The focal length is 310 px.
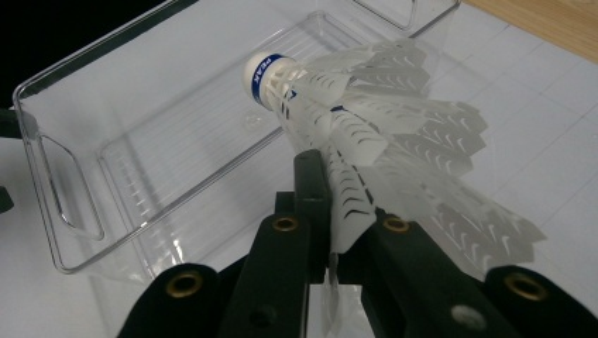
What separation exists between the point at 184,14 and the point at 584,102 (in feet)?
1.262

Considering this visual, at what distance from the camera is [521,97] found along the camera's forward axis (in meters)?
0.227

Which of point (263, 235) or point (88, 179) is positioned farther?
point (88, 179)

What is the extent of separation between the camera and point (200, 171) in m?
0.244

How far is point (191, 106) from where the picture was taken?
0.920 feet

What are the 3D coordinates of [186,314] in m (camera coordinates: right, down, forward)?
(-0.018, 0.024, 0.050)

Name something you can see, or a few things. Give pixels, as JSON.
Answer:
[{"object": "white feather shuttlecock", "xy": [367, 120]}]

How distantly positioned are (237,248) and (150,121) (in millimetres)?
153

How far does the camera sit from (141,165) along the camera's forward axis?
0.846 feet

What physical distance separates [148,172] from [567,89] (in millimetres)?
329

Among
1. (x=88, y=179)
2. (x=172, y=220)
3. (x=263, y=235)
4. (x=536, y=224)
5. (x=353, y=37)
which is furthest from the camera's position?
(x=353, y=37)

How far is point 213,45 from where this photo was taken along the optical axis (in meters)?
0.318

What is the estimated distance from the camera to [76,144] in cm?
28.4

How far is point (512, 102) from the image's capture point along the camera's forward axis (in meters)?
0.227

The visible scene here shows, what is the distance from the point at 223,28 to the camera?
0.328m

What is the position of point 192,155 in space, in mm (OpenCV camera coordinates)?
(-87, -11, 253)

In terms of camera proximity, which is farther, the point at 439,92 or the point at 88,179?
the point at 88,179

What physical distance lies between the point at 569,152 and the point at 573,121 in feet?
0.087
